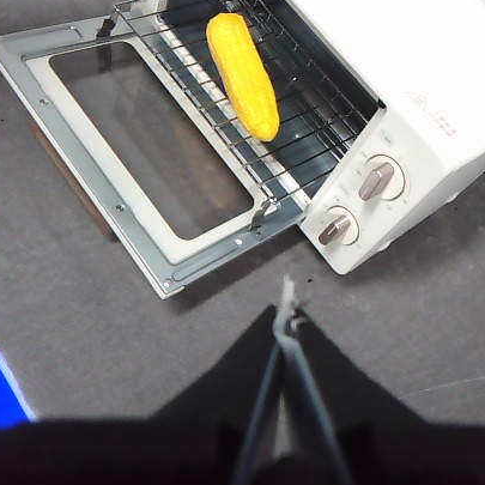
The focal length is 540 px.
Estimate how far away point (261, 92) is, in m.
0.469
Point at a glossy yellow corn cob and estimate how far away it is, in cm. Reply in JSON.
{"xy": [231, 44], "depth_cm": 48.1}
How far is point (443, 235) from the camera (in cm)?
62.7
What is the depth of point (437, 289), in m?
0.582
